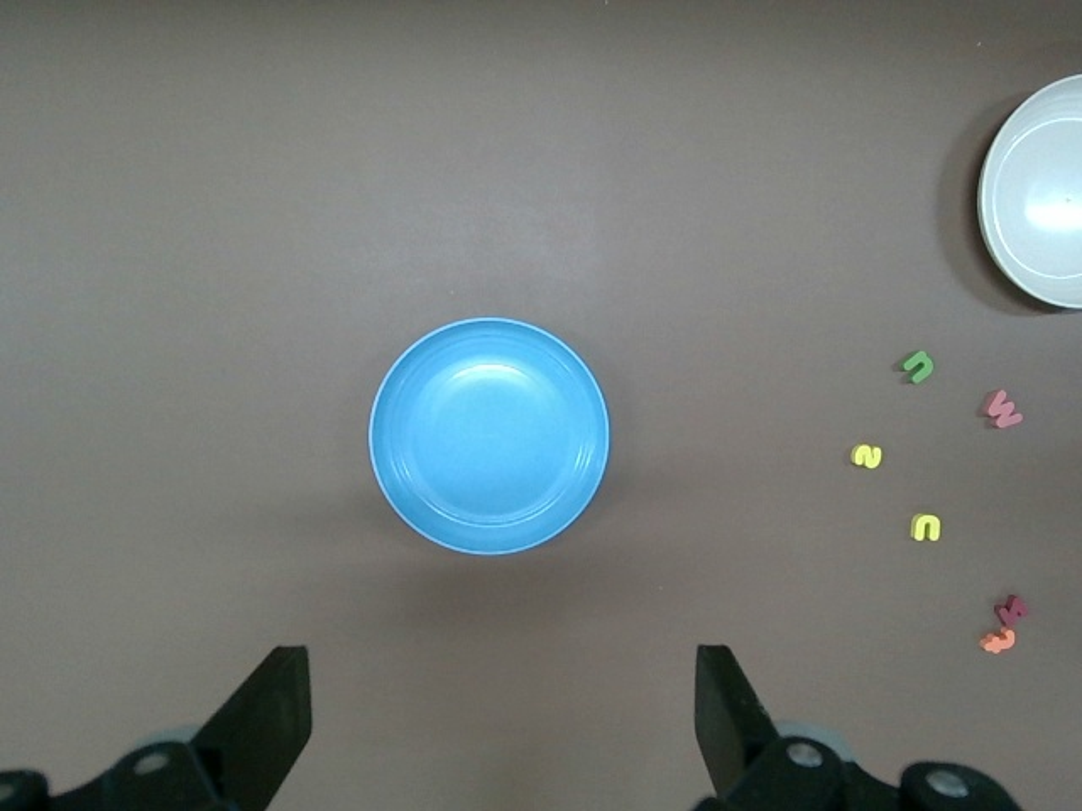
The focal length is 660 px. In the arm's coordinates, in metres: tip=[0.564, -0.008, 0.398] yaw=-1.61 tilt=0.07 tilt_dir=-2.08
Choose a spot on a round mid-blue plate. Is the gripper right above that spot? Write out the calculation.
Round mid-blue plate: pixel (491, 418)
Spot straight below the gripper: (505, 430)
Offset right in the image ≈ -0.011 m
Offset up in the image ≈ 0.011 m
Image right, in the arm's axes = (cos(yaw), sin(yaw)) = (cos(-1.61), sin(-1.61)) = (-0.039, -0.999)
Image up, in the arm's axes = (-sin(yaw), cos(yaw)) = (0.999, -0.039)
Move = offset right × image right + offset up × image up = -0.011 × (-0.039, -0.999) + 0.011 × (0.999, -0.039) = (0.011, 0.011) m
Target = tip + move = (0.564, -0.008) + (0.011, 0.011) = (0.575, 0.003) m
Distance to move = √(0.011² + 0.011²) = 0.016 m
Lined up (within 0.02 m)? 0.016 < 0.02, so yes
